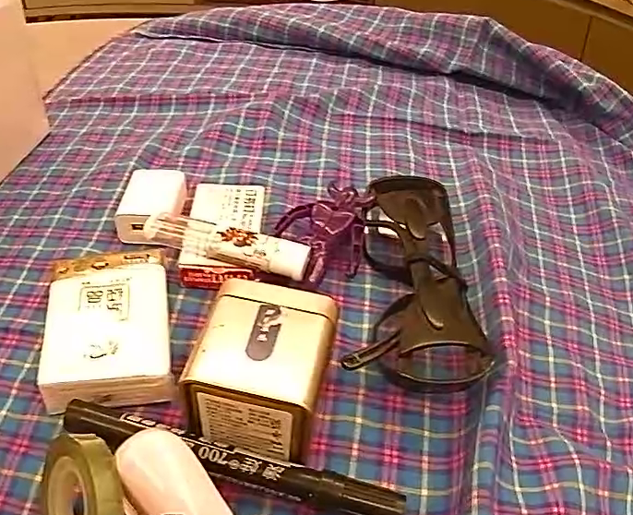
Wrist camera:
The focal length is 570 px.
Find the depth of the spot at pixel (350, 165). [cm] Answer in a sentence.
The camera's distance to the spot at pixel (350, 165) comes out to 36.7 centimeters.

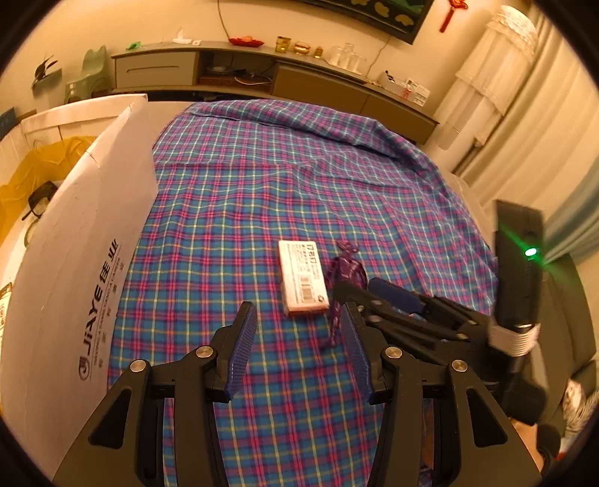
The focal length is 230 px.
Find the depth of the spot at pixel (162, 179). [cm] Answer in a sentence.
The camera's distance to the spot at pixel (162, 179) comes out to 24.8 centimeters.

